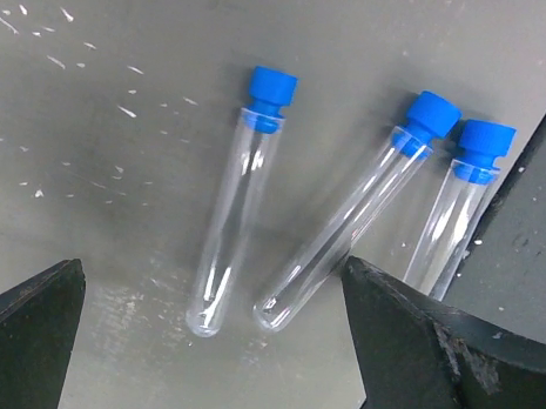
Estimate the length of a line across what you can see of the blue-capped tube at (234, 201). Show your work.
Real span ≈ 1.3 cm
Edges: (219, 197), (258, 209)
Apparent span = √((258 - 219)² + (209 - 197)²) = 41 px
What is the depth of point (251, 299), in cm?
15.8
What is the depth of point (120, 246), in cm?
15.6
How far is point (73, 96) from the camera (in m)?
0.143
